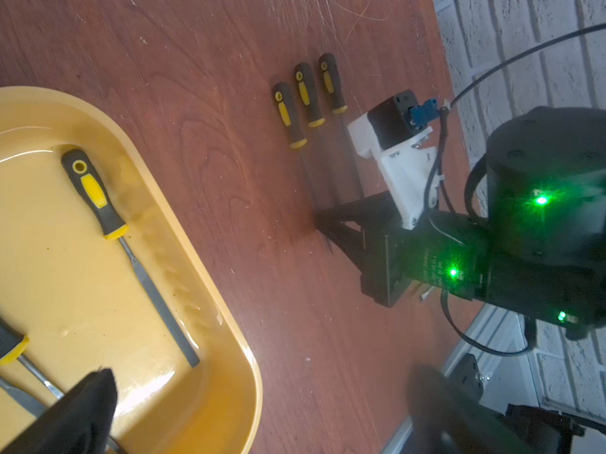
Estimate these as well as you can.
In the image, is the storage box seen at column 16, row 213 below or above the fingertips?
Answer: The storage box seen at column 16, row 213 appears above the fingertips in the image.
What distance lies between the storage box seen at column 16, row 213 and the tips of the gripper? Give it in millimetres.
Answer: The storage box seen at column 16, row 213 is located 194 millimetres from the end effector's fingertips.
